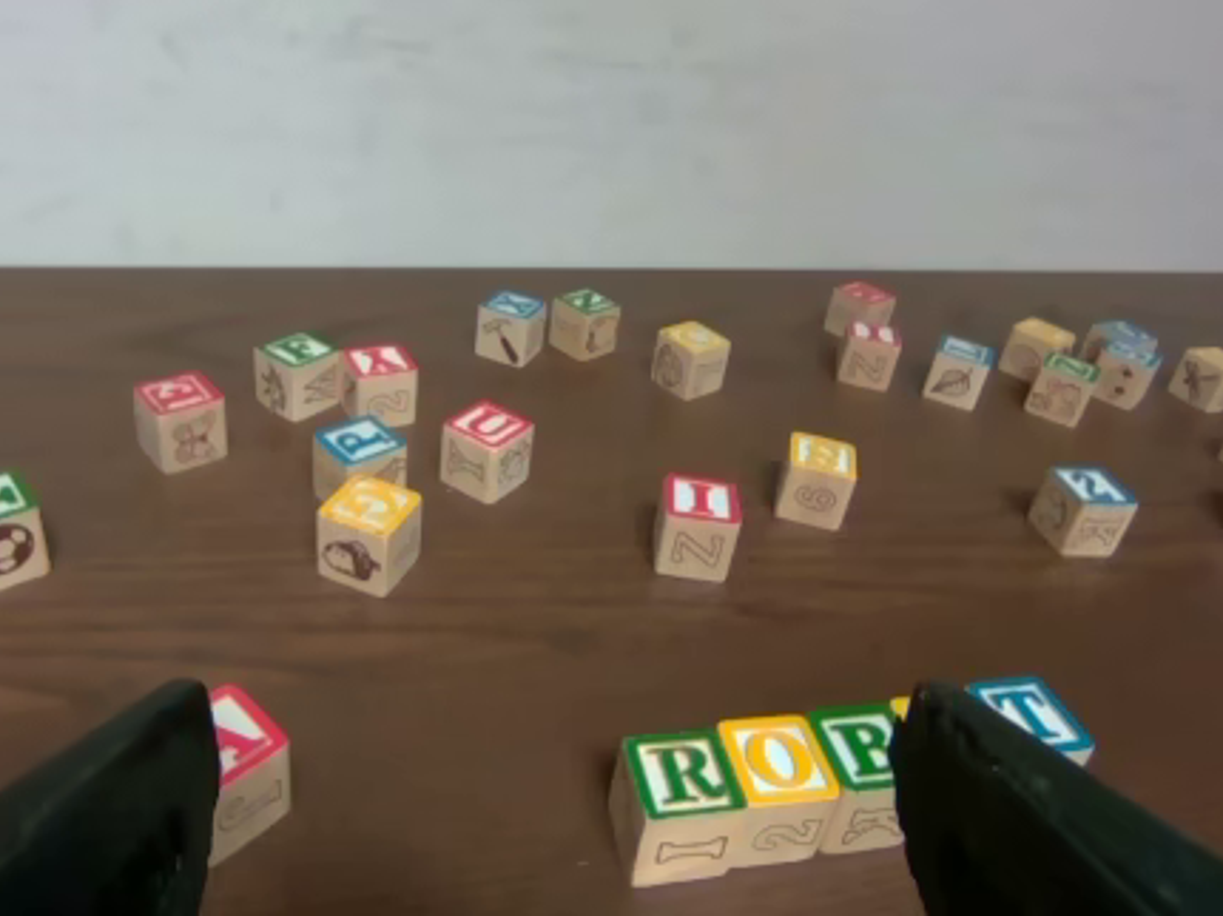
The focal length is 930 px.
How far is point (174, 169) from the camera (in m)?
0.56
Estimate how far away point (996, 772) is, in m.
0.07
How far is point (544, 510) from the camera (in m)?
0.41
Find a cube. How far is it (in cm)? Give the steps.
Location: (1085, 507)
Endpoints: (1061, 554), (1103, 470)
Size in the image = √((1103 − 1061)² + (554 − 470)²) = 94 px
Actual size ≈ 4.5 cm
Distance from the camera = focal length × actual size / size in the image = 930 × 4.5 / 94 = 44.5 cm
